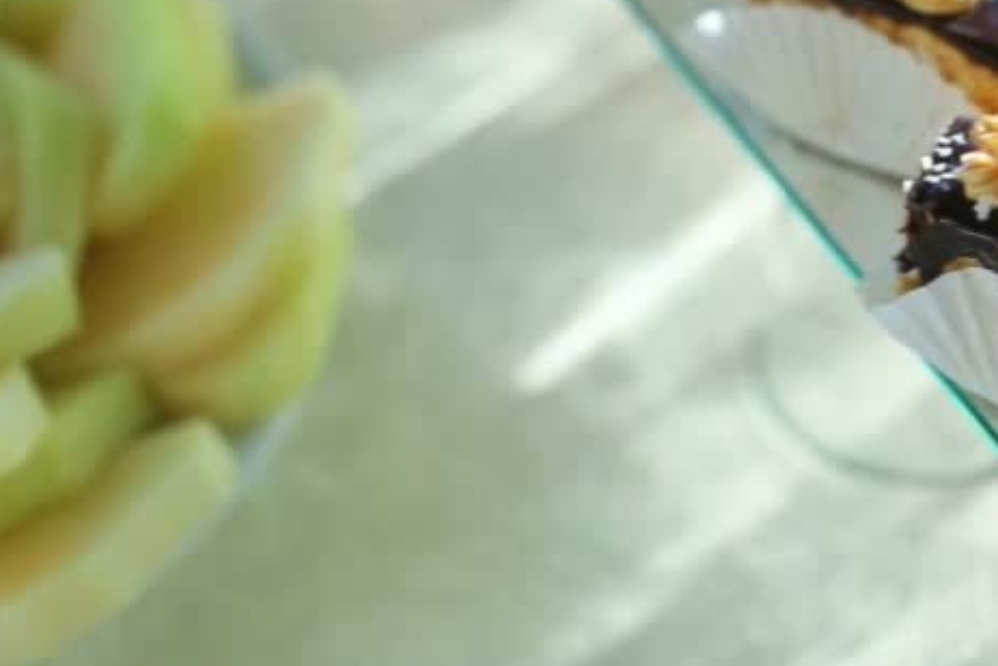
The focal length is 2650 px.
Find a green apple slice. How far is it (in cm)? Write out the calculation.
Position in the image: (214, 236)
Edge pixels: (61, 373), (341, 95)
Apparent span = √((341 - 61)² + (373 - 95)²) = 395 px
True span ≈ 7.9 cm
Distance from the camera = focal length × true span / apparent span = 2650 × 7.9 / 395 = 53.0 cm
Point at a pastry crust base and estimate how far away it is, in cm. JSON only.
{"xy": [962, 72], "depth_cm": 47.1}
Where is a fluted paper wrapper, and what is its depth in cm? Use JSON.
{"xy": [843, 82], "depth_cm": 48.8}
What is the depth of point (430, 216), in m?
0.610
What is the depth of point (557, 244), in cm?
59.7
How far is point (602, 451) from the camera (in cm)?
54.9
